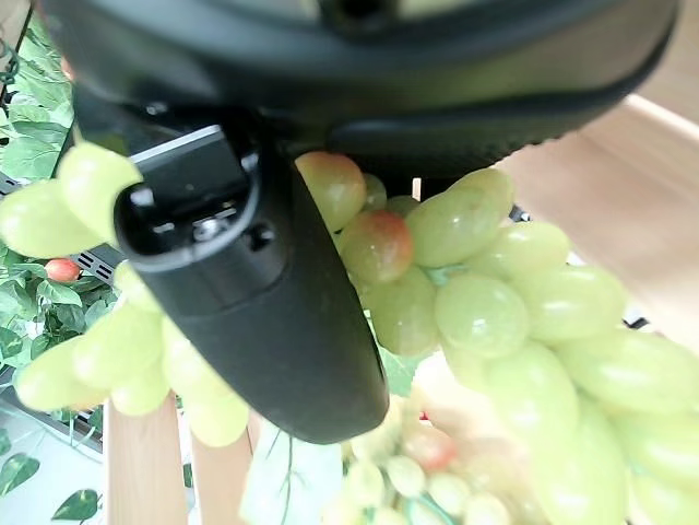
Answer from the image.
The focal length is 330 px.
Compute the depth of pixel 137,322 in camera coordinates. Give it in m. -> 0.102 meters
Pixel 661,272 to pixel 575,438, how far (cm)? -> 12.1 centimeters
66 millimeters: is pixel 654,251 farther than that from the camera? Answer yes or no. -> yes
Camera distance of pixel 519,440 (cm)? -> 9.3 centimeters
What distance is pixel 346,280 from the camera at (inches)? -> 3.0 inches
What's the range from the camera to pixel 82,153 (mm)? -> 72 millimeters
